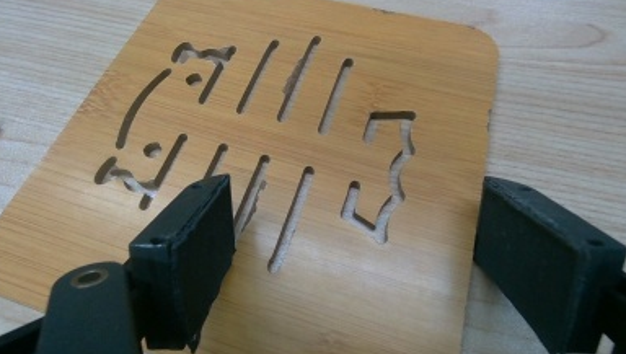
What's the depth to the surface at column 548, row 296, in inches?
2.5 inches.
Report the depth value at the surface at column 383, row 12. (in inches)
5.7 inches.
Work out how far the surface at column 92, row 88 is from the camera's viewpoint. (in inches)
5.4 inches.
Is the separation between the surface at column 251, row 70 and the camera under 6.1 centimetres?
No.
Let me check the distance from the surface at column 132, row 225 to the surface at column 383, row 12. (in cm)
12.5 centimetres.
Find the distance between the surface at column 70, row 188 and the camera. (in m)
0.119 metres.
